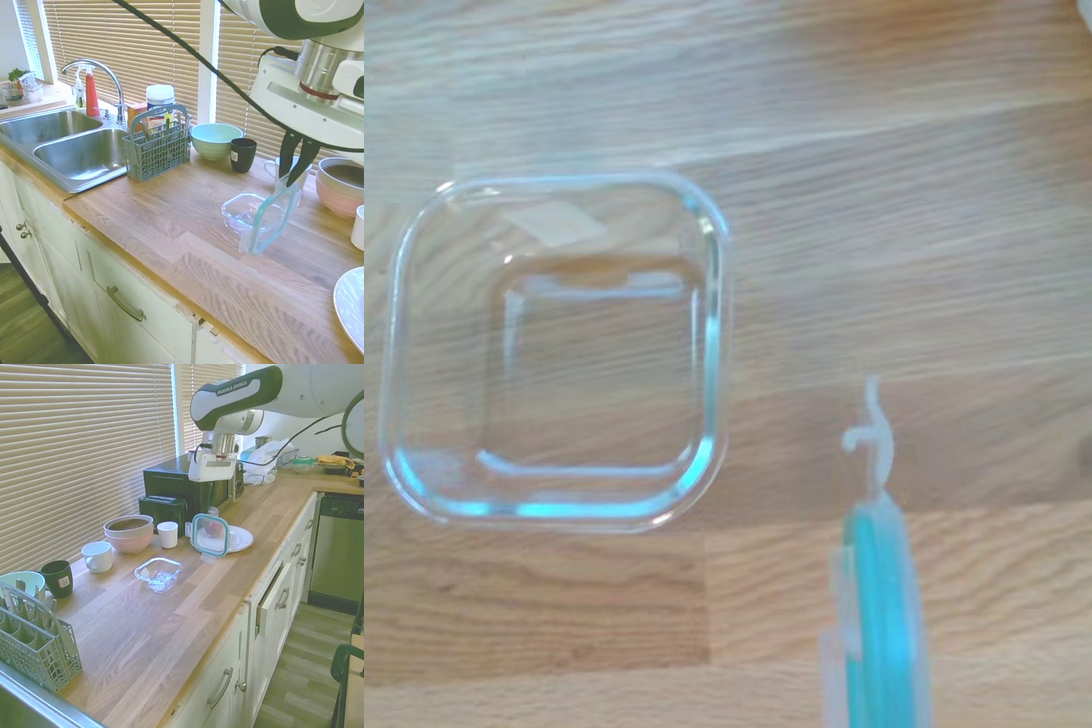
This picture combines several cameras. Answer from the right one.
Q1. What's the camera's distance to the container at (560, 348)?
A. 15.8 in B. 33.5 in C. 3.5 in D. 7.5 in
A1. A

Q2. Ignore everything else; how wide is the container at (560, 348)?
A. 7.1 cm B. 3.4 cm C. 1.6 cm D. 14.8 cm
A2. D

